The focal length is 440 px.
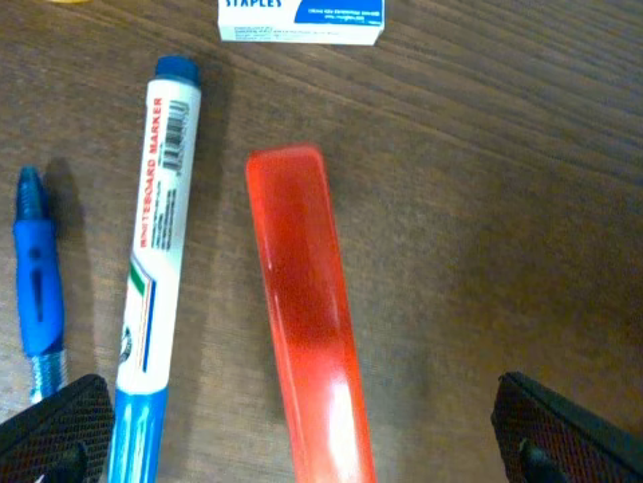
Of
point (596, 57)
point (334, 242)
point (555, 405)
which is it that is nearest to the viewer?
point (555, 405)

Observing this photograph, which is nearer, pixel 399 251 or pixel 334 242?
pixel 334 242

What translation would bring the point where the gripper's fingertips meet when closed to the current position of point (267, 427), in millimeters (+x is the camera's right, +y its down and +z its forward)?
(-15, 29, 52)

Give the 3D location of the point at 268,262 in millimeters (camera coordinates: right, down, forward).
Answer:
(-13, 5, 110)

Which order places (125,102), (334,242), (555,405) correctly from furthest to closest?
(125,102) > (334,242) > (555,405)

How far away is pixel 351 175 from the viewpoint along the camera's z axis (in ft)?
0.498

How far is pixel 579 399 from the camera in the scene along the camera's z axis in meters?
0.161

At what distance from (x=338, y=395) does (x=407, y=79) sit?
10.9 cm

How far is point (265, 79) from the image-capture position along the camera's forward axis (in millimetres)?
148

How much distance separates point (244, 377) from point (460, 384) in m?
0.076

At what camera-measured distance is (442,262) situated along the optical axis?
155 mm

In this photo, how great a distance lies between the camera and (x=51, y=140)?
0.139 m

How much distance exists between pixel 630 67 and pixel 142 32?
178 millimetres

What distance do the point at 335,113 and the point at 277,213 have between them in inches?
2.32

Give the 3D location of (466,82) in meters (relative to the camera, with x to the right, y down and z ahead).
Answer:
(0.052, -0.057, 0.157)

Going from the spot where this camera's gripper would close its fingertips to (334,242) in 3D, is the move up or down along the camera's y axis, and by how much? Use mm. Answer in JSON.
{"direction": "up", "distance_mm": 34}

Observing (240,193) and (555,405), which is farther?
(240,193)

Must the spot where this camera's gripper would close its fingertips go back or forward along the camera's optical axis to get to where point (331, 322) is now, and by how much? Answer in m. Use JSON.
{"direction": "forward", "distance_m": 0.018}

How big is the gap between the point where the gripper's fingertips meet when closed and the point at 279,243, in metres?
0.037

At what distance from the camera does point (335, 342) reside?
0.372ft

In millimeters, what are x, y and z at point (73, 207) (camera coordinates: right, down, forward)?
(-82, -11, 140)

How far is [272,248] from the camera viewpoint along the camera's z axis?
0.359ft

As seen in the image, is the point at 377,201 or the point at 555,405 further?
the point at 377,201

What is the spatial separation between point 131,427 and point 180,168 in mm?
79

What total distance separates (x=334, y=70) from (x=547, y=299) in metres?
0.112

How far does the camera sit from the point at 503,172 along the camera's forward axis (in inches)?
6.24

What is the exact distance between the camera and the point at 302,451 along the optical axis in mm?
118
